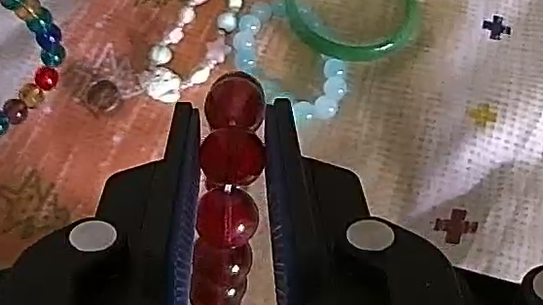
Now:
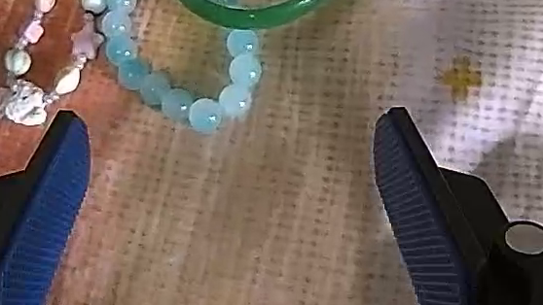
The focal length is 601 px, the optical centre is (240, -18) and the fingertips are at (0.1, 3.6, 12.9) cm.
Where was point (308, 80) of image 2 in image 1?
[377, 102]
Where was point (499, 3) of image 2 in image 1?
[514, 71]
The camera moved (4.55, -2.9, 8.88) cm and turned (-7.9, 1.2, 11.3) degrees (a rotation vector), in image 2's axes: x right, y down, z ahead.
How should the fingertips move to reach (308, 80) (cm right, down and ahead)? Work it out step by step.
In image 1: (377, 102)
Lens distortion: small
Without the rotation = (377, 102) rotated by (7.9, -1.2, -11.3) degrees = (374, -9)
Shift in y = -9 - 80 = -89 px
Pixels from centre = -9 - (-18) = 9 px
Depth = (focal length * move down - pixels from centre * move ahead) / shift = (601 * (-2.9) - 9 * 8.88) / (-89) = (-1742.9 - 79.92) / (-89) = -1822.82 / (-89) = 20.5 cm
Right of the camera = (x - centre x) * depth / focal length = (308 - 240) * 20.5 / 601 = 2.3 cm
Down from the camera = (y - centre y) * depth / focal length = (80 - (-18)) * 20.5 / 601 = 3.3 cm
Offset = (right, down, depth) - fingertips = (2.3, 3.3, 20.5) - (0.1, 3.6, 12.9) = (2.2, -0.3, 7.6) cm
Would closing now pinch that exact spot? no
